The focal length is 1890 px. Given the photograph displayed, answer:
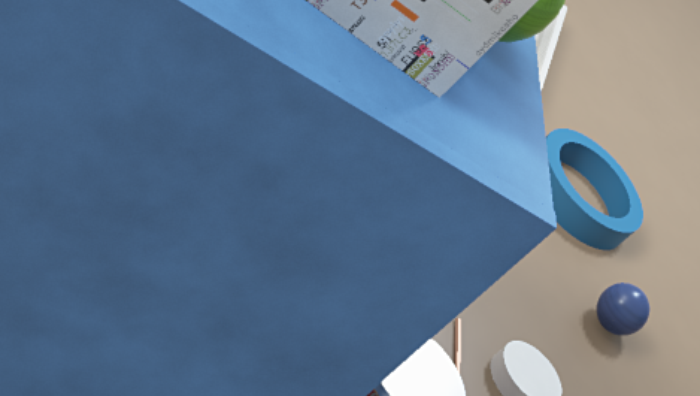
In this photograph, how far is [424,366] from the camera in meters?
1.188

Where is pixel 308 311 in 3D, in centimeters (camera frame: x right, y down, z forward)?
(-2.0, 5.5, 91.5)

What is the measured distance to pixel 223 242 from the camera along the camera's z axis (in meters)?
0.886

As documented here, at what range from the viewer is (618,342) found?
1429 millimetres

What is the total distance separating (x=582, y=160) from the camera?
1551mm

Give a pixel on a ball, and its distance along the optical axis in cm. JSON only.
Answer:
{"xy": [623, 308], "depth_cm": 140.3}

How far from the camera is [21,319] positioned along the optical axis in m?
0.920

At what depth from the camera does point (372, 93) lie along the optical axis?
2.784ft

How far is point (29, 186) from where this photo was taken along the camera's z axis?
863 mm

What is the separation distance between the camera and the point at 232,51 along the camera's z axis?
0.812 meters
